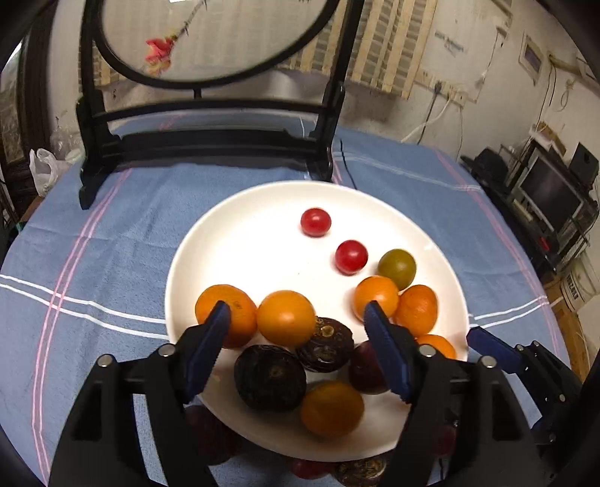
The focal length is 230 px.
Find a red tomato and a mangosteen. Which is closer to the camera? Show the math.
Red tomato: pixel (351, 254), depth ≈ 19.7 cm
Mangosteen: pixel (269, 377), depth ≈ 11.7 cm
Depths: 11.7 < 19.7
Closer to the camera: mangosteen
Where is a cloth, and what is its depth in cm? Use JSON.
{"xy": [101, 262], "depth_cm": 17.0}
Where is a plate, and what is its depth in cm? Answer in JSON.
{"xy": [248, 244], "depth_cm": 21.0}
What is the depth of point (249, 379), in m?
0.11
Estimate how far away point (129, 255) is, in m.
0.18
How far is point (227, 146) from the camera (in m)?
0.28
